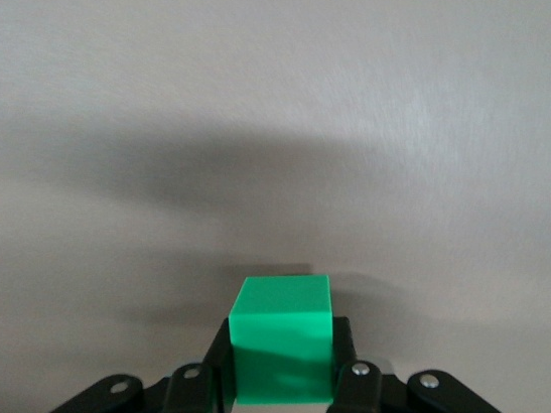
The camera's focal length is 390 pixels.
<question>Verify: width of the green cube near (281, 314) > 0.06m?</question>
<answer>No.</answer>
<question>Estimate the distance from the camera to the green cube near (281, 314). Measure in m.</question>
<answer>0.127m.</answer>
